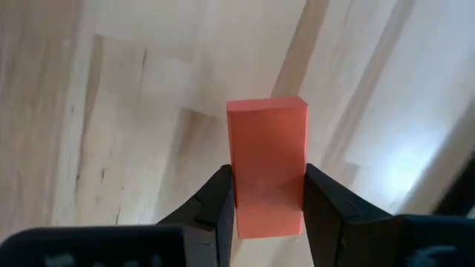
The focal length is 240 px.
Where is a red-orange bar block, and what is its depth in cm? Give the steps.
Location: (266, 121)
Edges: (232, 170), (305, 165)
Apparent size = sqrt((305 - 232)**2 + (170 - 165)**2) = 73 px
Actual size ~ 2.8 cm
Depth = focal length * actual size / apparent size = 240 * 2.8 / 73 = 9.2 cm
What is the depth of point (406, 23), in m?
0.124
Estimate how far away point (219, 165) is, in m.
0.144
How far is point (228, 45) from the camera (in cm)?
12.0
